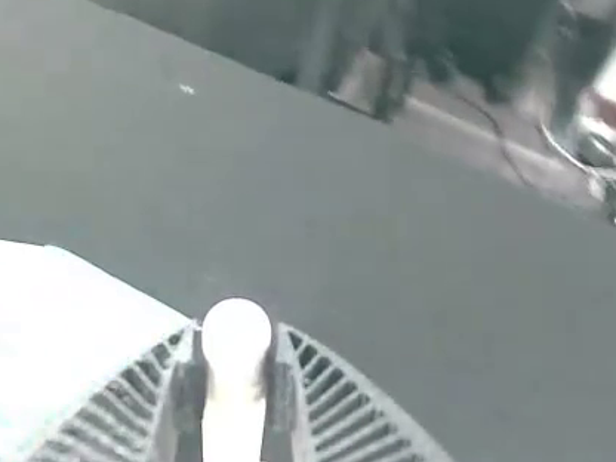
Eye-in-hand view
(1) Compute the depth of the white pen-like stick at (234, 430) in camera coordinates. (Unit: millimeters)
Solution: The distance from the camera to the white pen-like stick at (234, 430) is 137 mm.
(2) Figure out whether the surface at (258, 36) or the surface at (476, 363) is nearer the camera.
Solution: Of the two, the surface at (476, 363) and the surface at (258, 36), the one nearest the camera is the surface at (476, 363).
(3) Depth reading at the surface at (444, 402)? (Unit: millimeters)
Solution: In this image, the depth of the surface at (444, 402) is roughly 393 mm.
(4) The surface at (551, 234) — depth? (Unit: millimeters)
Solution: From the viewpoint of this photo, the surface at (551, 234) is 492 mm away.
